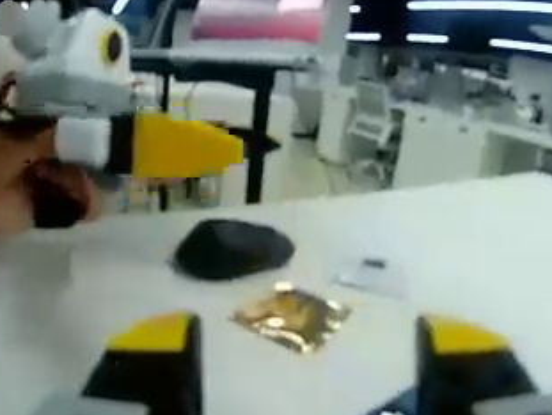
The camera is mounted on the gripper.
range the gold sachet located at (290,313) to point (386,229) ... 21.0 cm
distance from camera to point (402,132) ... 298.9 cm
the small white card located at (368,270) or the gold sachet located at (290,313) farther away ... the small white card
